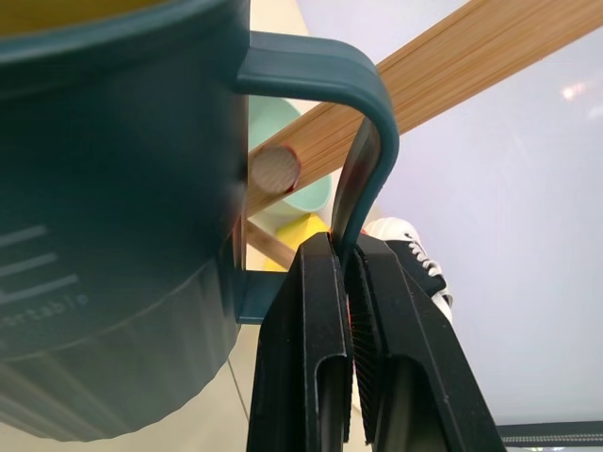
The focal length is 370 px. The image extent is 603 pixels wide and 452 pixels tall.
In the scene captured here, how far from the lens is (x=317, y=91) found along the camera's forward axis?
0.200 feet

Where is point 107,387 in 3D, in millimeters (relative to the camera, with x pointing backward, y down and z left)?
(-85, 37, 43)

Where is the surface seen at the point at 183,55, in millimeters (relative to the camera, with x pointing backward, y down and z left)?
(-55, -26, 17)

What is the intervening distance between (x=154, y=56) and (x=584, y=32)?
0.109m

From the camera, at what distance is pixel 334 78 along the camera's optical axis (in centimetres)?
6.1

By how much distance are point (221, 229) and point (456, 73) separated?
3.22 inches

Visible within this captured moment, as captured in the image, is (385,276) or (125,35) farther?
(385,276)

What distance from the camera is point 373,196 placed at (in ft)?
0.236

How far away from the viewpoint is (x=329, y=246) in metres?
0.083

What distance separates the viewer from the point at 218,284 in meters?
0.086

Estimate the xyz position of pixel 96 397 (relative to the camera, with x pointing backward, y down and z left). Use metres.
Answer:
(-0.086, 0.040, 0.047)

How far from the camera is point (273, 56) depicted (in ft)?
0.208

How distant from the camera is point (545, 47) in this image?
99 mm

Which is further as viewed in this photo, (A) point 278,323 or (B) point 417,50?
(B) point 417,50

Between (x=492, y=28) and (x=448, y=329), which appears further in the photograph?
(x=492, y=28)

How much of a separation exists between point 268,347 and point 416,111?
0.087 metres

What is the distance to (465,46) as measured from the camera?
0.103 metres

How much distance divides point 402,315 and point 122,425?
90 millimetres

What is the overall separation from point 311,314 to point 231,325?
4.9 cm

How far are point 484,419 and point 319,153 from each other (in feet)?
0.312

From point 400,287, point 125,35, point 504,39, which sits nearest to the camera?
point 125,35

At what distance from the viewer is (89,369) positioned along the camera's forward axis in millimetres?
77

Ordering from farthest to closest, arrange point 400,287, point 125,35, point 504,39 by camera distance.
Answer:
point 504,39 → point 400,287 → point 125,35
